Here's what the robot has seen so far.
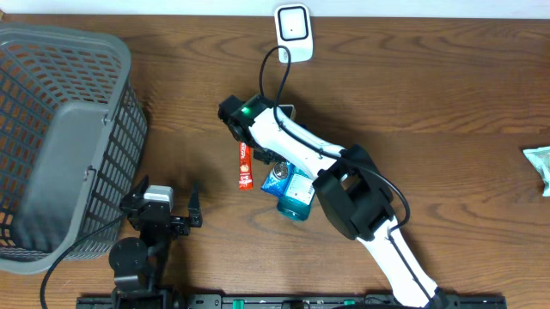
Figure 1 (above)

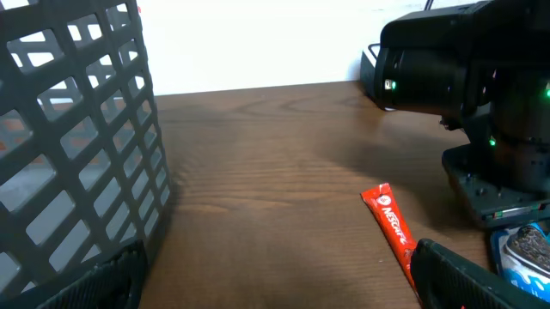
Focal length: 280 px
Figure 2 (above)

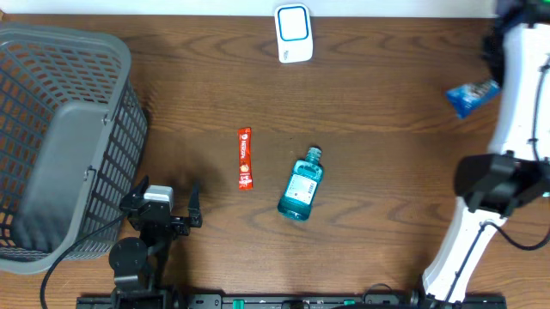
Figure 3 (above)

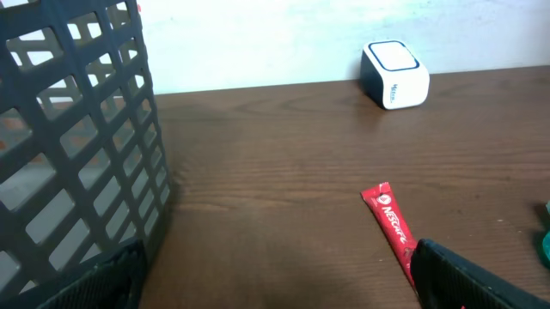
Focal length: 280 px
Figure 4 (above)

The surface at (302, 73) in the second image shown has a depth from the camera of 0.589m.
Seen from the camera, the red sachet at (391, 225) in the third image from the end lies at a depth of 0.285m.
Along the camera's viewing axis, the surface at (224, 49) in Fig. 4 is 0.546m out.
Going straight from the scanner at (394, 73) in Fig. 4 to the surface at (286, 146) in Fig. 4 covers 0.220m.
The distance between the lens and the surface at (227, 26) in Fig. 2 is 0.522m.
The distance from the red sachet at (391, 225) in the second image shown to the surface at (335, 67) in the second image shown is 0.396m.
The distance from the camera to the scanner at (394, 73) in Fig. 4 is 0.456m.
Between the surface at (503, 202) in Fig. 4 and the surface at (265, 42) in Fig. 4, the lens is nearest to the surface at (503, 202) in Fig. 4.
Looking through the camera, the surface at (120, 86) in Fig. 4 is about 0.188m away.
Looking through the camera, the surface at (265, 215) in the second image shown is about 0.315m away.
